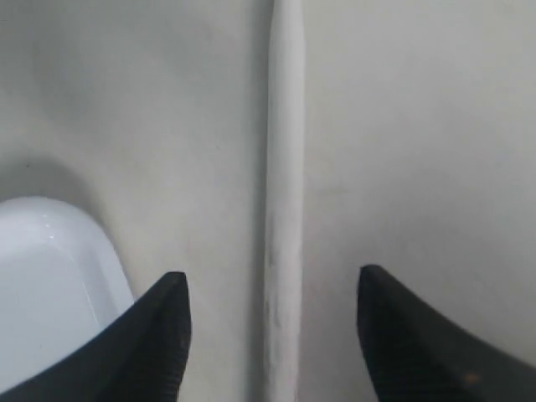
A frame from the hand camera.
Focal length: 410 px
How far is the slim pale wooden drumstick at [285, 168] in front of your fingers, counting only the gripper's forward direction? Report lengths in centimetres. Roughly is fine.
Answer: The approach depth from the fingertips to the slim pale wooden drumstick at [285, 168] is about 6 centimetres.
